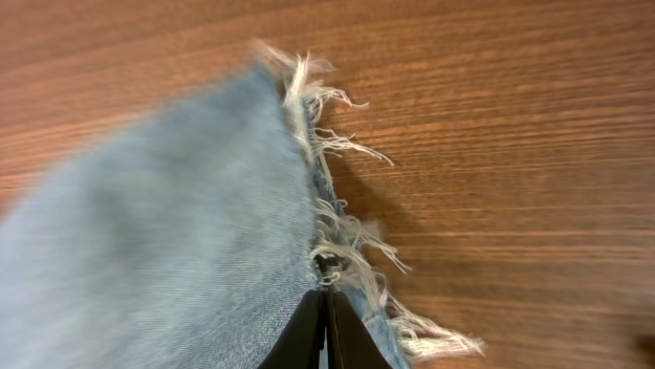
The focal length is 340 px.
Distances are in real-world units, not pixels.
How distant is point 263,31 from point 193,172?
80 millimetres

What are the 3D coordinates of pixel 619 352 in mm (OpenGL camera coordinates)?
(103, -59, -120)

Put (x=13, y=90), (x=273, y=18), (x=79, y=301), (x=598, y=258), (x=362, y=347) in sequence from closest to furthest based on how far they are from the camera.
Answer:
(x=362, y=347), (x=598, y=258), (x=273, y=18), (x=79, y=301), (x=13, y=90)

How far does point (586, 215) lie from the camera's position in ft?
0.413

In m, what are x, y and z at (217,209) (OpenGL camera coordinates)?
(-0.055, -0.012, -0.169)

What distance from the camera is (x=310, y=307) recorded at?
0.079m

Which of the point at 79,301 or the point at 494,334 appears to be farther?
the point at 79,301

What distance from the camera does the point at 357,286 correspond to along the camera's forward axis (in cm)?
14.8

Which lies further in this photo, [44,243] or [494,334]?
[44,243]

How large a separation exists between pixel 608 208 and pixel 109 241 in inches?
9.21

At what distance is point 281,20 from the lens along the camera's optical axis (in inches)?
6.65

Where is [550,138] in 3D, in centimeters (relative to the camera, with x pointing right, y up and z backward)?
(8.6, 1.8, -13.1)

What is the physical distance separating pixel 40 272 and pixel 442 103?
24.4cm

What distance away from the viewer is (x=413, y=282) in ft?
0.466

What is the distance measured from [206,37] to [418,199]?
0.139 meters

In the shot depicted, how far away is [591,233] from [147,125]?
212mm

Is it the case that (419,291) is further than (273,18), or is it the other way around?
(273,18)

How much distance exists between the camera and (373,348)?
0.203 ft

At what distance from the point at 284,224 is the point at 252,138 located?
0.147 feet

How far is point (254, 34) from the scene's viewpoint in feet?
0.567

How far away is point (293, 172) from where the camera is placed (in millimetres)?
158

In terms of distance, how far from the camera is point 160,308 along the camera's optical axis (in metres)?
0.176

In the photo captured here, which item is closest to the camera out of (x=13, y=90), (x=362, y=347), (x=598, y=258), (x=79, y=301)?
(x=362, y=347)
